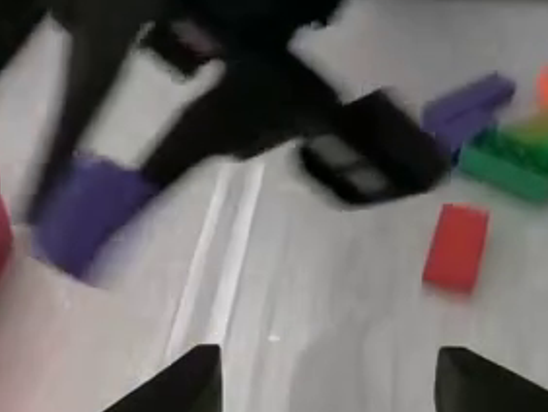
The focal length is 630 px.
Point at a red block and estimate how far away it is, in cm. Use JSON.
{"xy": [453, 261], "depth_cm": 38.1}
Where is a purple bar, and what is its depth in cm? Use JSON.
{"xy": [103, 193], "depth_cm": 18.7}
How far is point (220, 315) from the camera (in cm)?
38.5
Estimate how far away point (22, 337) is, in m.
0.39
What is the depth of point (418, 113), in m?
0.50
